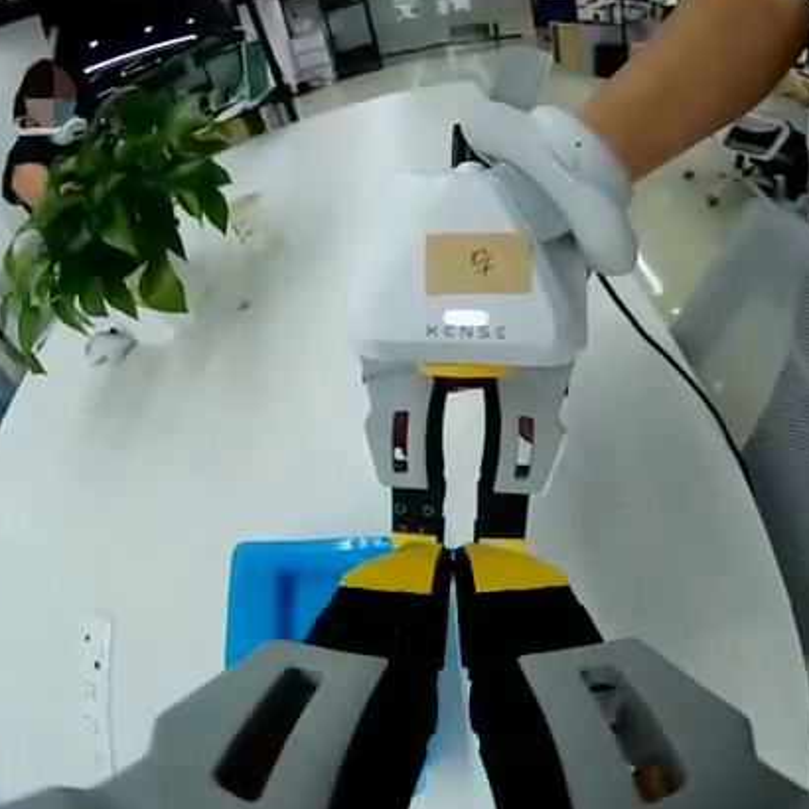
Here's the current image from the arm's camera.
**Tell me the distance from the viewpoint to the tan sticker. Give it in centimeters.**
9.9 centimetres.

**Length of the tan sticker? Give it in centimeters.**
2.5 centimetres.

